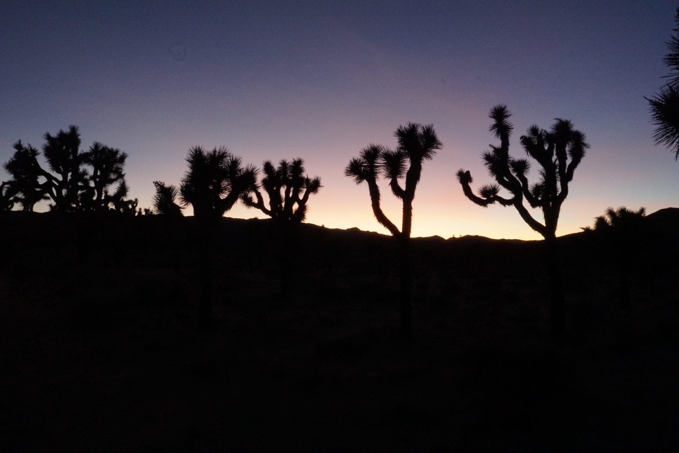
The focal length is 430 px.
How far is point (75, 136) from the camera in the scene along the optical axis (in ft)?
77.1

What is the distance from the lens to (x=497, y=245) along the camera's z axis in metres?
60.2

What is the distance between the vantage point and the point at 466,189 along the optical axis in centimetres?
1382

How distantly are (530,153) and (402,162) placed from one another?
163 inches

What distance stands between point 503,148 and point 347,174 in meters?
4.85

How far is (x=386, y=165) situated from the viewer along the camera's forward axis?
12445mm

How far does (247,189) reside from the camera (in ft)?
43.7

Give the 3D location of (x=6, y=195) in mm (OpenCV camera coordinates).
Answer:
(-15510, -1434, 20156)

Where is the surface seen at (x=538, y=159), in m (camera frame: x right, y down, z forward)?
(6.04, -2.03, 13.09)

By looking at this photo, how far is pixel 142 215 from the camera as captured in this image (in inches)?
1364

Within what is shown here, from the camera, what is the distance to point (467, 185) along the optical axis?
45.4 feet

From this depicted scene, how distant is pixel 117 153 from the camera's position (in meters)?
25.1

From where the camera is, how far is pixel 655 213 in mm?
72438

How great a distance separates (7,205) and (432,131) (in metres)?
20.3

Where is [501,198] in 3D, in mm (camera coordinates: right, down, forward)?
(5000, -856, 13336)
